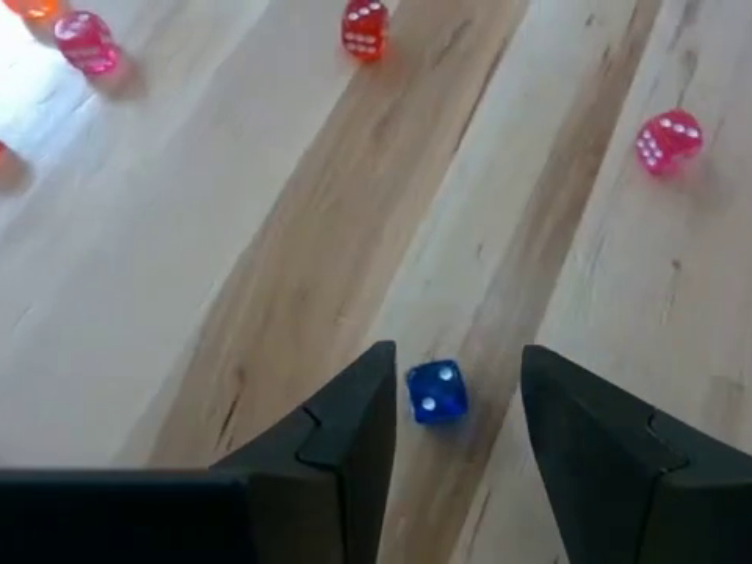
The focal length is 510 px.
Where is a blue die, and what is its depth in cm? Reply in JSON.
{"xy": [434, 390], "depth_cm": 12.5}
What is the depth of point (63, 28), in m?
0.166
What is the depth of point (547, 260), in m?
0.151
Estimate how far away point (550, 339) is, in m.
0.143
